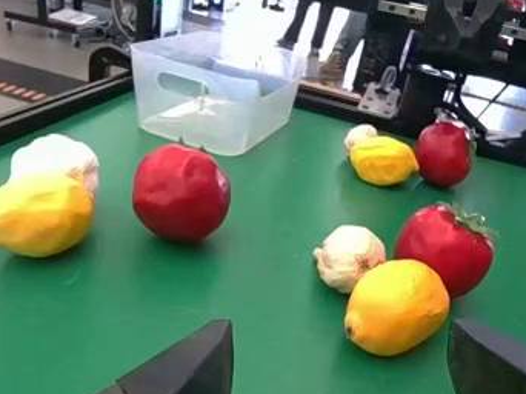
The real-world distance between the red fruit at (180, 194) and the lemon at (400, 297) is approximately 157 mm.
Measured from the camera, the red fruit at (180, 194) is 329 mm away.
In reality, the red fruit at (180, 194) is 66 mm wide.
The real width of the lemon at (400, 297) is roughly 69 mm.
